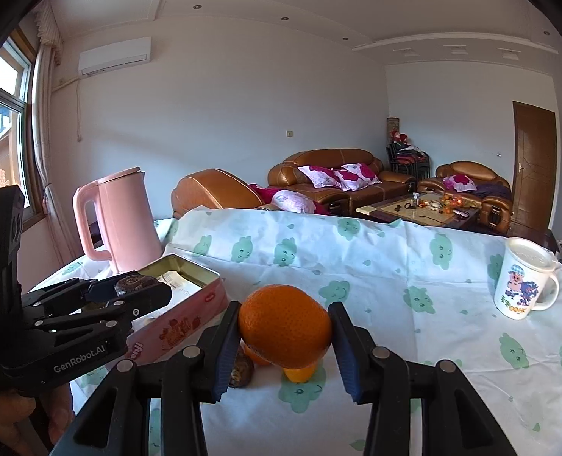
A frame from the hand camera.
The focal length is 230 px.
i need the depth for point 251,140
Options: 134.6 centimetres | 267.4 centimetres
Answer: 267.4 centimetres
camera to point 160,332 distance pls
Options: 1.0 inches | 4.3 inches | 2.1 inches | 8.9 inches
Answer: 8.9 inches
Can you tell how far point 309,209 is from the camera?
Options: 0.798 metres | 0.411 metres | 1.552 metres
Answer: 1.552 metres
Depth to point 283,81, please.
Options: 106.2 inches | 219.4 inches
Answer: 106.2 inches
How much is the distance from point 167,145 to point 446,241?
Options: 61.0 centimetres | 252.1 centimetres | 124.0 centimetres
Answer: 252.1 centimetres
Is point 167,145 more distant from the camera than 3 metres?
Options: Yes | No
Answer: No
